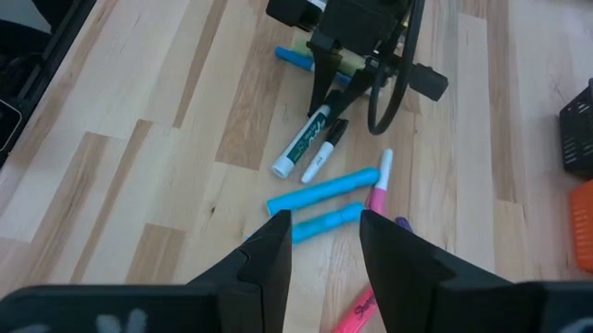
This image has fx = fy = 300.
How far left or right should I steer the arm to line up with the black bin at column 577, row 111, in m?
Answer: From here, 0.325 meters to the right.
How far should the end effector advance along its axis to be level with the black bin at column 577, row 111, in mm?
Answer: Around 263 millimeters to go.
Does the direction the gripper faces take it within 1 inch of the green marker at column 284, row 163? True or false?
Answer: False.
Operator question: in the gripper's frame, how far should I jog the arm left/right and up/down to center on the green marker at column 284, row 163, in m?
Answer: Shift 0.024 meters to the left and 0.046 meters down.
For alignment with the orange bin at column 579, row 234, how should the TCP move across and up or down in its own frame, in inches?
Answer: Aligning the claw with the orange bin at column 579, row 234 in the end effector's frame takes 11.7 inches to the right and 5.0 inches down.
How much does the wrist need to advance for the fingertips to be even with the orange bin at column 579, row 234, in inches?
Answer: Something like 7.3 inches.
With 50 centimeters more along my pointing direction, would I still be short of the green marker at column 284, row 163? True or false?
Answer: False.
